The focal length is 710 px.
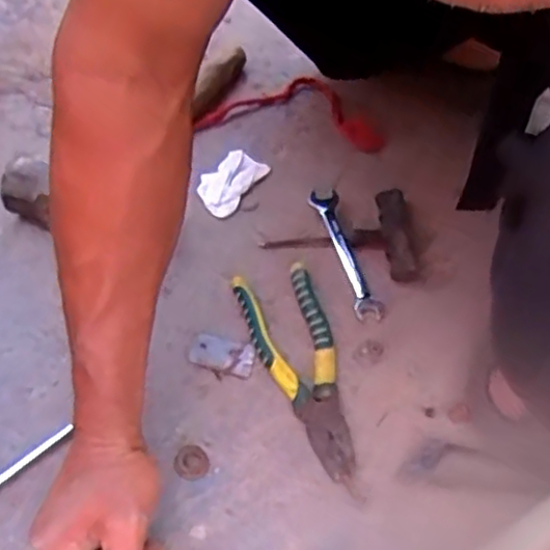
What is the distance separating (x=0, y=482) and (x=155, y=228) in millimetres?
244

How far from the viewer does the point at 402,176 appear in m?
0.73

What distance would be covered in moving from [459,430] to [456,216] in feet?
0.75

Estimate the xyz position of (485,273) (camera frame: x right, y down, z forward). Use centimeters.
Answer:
(19.3, -0.1, 64.7)

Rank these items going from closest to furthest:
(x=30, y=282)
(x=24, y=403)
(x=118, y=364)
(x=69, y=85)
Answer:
(x=69, y=85) < (x=118, y=364) < (x=24, y=403) < (x=30, y=282)

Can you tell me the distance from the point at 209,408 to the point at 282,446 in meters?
0.07

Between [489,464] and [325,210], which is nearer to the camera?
[489,464]

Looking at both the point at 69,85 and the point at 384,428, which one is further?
the point at 384,428

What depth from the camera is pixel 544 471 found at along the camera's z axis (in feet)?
1.72

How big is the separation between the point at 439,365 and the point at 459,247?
0.438ft

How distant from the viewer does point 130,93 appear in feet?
1.29

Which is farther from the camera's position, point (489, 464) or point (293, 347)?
point (293, 347)

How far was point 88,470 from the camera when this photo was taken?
17.98 inches

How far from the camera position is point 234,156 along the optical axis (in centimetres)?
72.4

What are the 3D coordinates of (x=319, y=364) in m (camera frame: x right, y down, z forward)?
(0.037, 0.075, 0.584)

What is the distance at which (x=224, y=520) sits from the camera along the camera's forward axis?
52.7 centimetres

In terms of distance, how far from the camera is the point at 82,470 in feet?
1.51

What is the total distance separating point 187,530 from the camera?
20.47 inches

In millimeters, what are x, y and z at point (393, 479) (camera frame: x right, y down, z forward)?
(92, 158, 537)

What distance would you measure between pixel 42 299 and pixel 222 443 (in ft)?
0.69

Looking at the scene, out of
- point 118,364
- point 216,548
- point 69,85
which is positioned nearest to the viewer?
point 69,85

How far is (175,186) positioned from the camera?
453 millimetres

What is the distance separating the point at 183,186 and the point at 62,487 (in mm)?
212
